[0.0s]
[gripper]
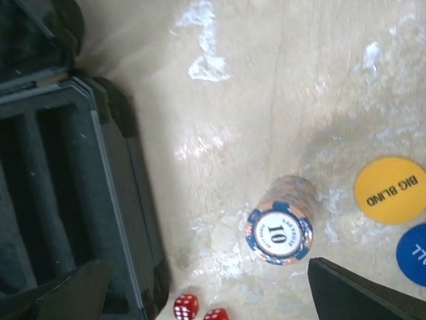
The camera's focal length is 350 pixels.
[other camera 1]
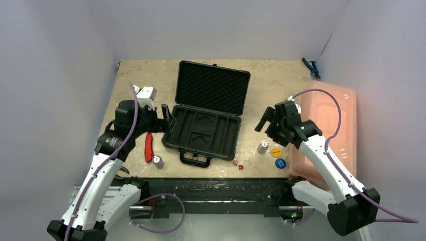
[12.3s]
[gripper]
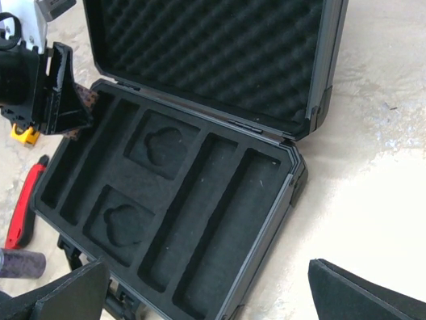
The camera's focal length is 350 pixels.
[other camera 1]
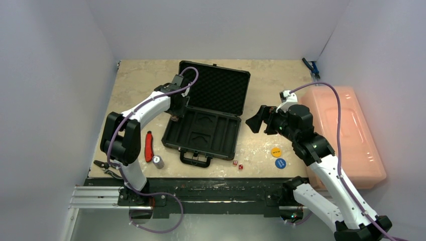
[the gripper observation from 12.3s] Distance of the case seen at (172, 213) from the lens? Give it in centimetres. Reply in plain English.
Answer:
It's about 38.5cm away.
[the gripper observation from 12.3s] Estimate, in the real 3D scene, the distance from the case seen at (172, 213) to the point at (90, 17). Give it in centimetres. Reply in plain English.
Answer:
That's roughly 28.3cm.
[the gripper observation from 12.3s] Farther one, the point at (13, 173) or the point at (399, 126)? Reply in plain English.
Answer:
The point at (13, 173) is deeper.
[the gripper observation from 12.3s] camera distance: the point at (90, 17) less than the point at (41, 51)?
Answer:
Nope
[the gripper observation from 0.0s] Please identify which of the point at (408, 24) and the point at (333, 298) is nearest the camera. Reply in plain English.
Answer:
The point at (333, 298).
